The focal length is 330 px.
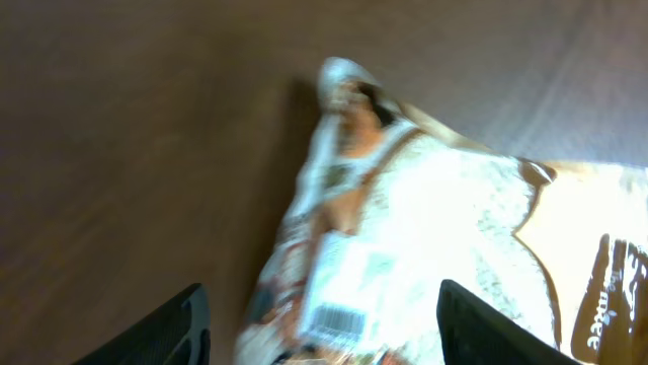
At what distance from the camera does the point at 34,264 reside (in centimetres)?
14.6

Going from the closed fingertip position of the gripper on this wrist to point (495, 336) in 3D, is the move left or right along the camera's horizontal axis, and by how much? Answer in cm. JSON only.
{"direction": "right", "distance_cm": 3.6}

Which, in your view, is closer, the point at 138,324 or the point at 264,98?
the point at 138,324

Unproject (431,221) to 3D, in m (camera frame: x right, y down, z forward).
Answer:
(0.052, 0.019, 0.162)

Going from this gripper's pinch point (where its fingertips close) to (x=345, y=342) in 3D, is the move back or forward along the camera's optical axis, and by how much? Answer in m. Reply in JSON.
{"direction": "forward", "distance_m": 0.054}

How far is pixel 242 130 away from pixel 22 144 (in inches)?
3.93

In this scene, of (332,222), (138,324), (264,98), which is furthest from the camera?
(264,98)

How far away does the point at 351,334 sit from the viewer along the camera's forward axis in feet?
0.49

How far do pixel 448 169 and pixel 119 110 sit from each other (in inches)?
6.48

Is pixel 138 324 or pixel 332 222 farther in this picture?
pixel 332 222

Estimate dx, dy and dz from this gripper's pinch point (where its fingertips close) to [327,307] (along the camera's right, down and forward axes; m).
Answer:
(0.002, 0.022, 0.051)

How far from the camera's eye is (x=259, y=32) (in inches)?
6.89

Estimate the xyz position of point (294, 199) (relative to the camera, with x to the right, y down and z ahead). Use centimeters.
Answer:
(-1.6, 0.8, 16.8)

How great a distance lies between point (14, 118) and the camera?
0.497 feet

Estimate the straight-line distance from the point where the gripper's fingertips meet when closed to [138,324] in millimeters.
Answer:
47

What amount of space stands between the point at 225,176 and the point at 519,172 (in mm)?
159

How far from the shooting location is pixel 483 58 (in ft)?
0.64

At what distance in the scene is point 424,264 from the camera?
16.0 centimetres

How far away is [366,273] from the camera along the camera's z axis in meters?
0.15

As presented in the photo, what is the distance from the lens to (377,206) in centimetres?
15.2

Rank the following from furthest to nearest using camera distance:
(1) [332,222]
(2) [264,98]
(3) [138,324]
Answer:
1. (2) [264,98]
2. (1) [332,222]
3. (3) [138,324]

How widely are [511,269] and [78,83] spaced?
0.24m

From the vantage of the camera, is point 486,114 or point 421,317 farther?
point 486,114

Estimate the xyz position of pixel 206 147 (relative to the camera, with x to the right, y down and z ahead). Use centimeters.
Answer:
(-6.0, -1.8, 16.4)

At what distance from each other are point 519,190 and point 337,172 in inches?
4.16

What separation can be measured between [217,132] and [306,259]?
0.08m

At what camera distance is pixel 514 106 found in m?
0.20
